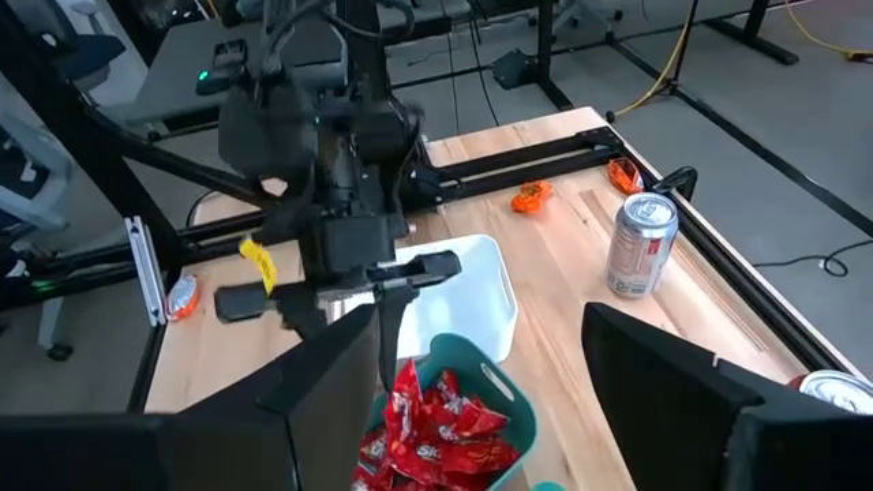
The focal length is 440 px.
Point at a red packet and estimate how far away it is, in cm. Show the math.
Pixel: (483, 456)
Edges: (443, 461), (515, 450)
Size in the image = √((515 − 443)² + (461 − 450)²) = 73 px
True size ≈ 6.7 cm
Depth = focal length × true size / size in the image = 440 × 6.7 / 73 = 40.4 cm
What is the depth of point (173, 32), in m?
1.297
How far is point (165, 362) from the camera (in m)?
0.560
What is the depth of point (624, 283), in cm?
53.2
